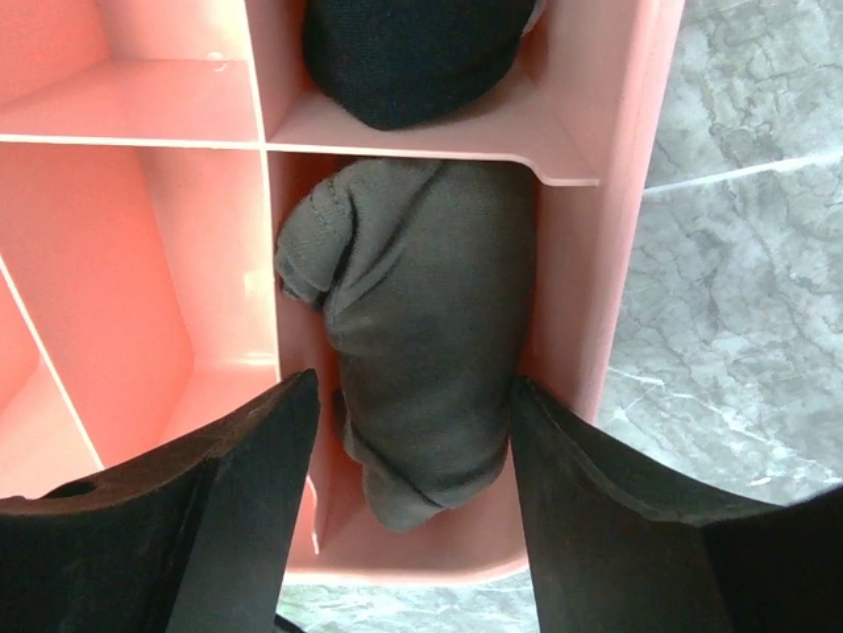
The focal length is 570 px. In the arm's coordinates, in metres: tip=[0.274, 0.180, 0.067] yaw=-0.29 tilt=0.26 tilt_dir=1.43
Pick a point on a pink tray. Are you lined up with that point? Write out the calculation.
Pink tray: at (103, 137)
Where the gripper would land: (407, 385)
Offset right in the image ≈ -0.055 m
Offset up in the image ≈ 0.067 m
Image right, in the arm's axes = (cos(yaw), sin(yaw)) = (cos(-0.29), sin(-0.29)) = (0.958, -0.286)
Image up, in the arm's axes = (-sin(yaw), cos(yaw)) = (0.286, 0.958)
Move = offset right · image right + offset up · image up = -0.055 · (0.958, -0.286) + 0.067 · (0.286, 0.958) = (-0.034, 0.080) m
New position = tip + move = (0.274, 0.180) + (-0.034, 0.080) = (0.240, 0.260) m
Length of the move = √((-0.034)² + 0.080²) = 0.087 m
Lined up (within 0.02 m)? 0.087 ≥ 0.02, so no
